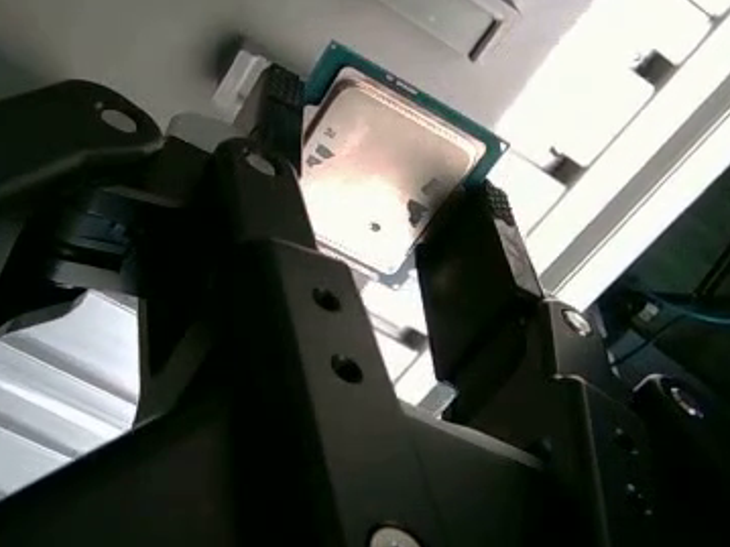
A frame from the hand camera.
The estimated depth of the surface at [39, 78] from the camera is 0.22 metres.
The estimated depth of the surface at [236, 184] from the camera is 0.10 metres.
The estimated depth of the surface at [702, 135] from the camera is 0.25 metres.
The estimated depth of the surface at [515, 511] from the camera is 0.09 metres.
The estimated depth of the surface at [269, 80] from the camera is 0.14 metres.
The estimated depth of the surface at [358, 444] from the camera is 0.07 metres.
